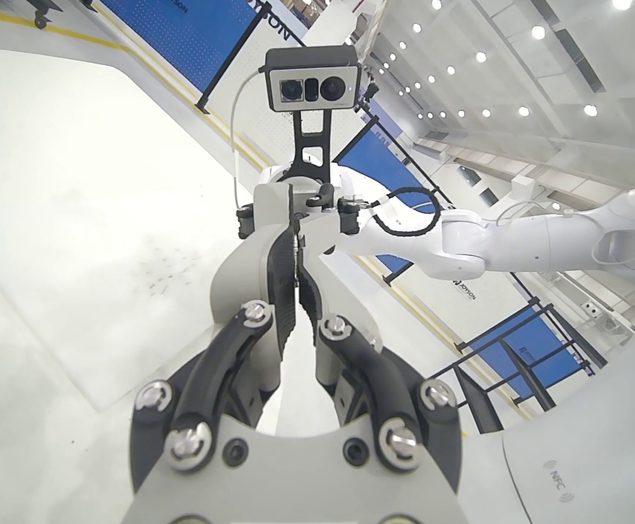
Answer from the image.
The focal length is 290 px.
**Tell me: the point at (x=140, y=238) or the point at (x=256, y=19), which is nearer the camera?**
That's the point at (x=140, y=238).

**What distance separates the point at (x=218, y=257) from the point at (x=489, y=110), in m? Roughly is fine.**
My estimate is 8.1 meters.

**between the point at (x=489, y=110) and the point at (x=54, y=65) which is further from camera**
The point at (x=489, y=110), I'd say.

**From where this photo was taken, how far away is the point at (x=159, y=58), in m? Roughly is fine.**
Somewhere near 2.8 meters.

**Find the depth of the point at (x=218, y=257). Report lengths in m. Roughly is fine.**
Depth: 0.4 meters.

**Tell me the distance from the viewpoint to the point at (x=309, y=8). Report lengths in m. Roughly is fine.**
The depth is 6.1 meters.

